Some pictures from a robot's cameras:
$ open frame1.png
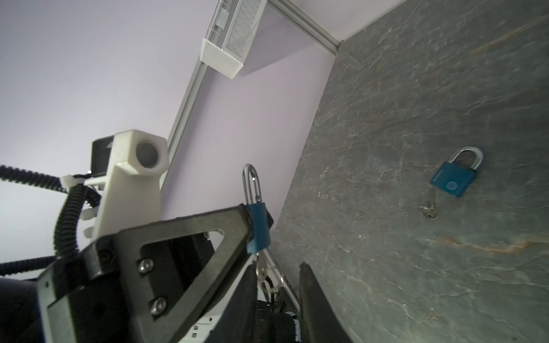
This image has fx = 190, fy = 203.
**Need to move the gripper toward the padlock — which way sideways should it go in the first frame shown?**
right

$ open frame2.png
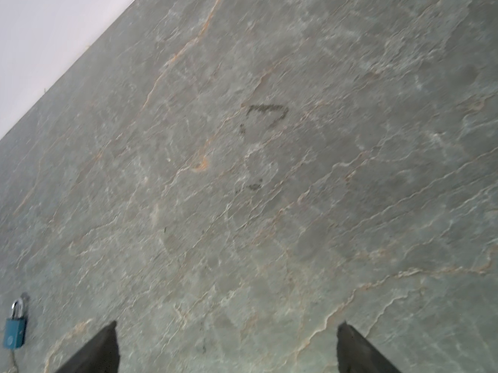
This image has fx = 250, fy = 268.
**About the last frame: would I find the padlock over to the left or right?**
left

